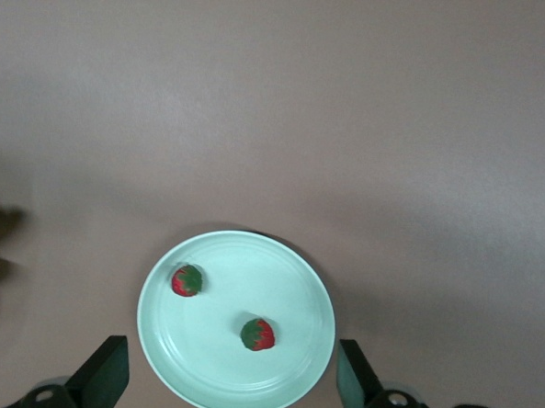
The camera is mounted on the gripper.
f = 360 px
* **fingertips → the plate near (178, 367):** 24.7 cm
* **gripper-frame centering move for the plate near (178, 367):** 7.3 cm left / 11.0 cm down
